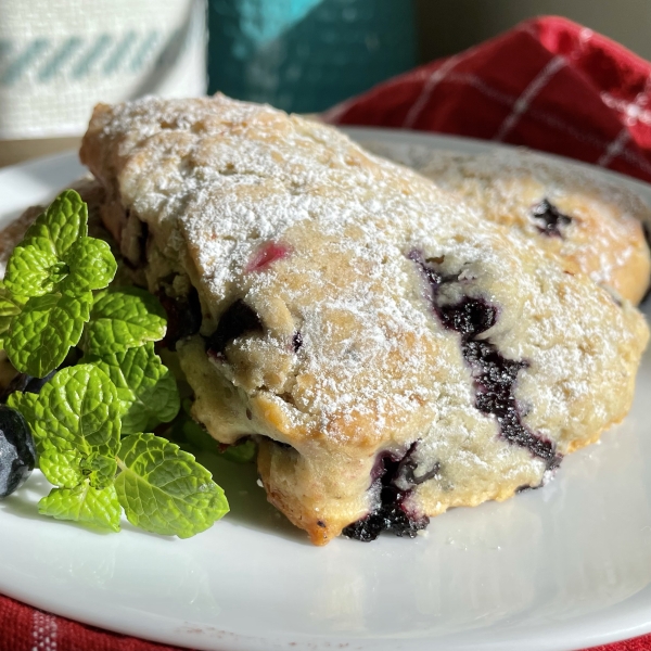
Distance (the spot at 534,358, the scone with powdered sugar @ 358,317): 30 mm
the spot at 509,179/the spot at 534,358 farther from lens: The spot at 509,179
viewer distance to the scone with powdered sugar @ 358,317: 185 mm
